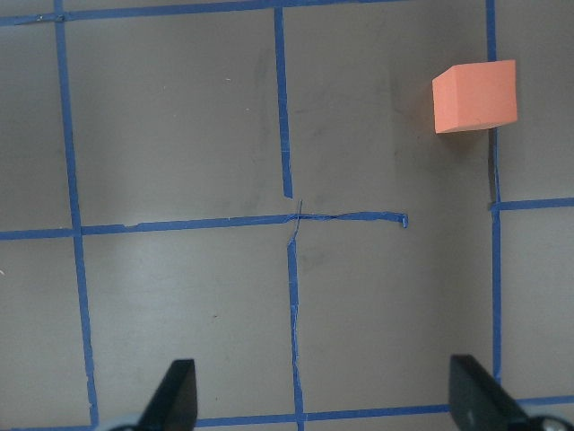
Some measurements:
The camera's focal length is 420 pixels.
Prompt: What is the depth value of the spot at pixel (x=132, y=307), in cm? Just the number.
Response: 49

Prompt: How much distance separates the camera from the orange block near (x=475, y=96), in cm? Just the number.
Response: 41

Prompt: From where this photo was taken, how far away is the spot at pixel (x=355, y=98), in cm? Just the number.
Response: 47

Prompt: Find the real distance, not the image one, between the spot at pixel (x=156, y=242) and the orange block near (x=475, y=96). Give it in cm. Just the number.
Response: 37

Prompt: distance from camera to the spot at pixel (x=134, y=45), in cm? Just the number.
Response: 46

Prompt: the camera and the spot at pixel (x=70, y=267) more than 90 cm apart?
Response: no

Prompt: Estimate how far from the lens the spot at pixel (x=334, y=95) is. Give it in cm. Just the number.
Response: 47

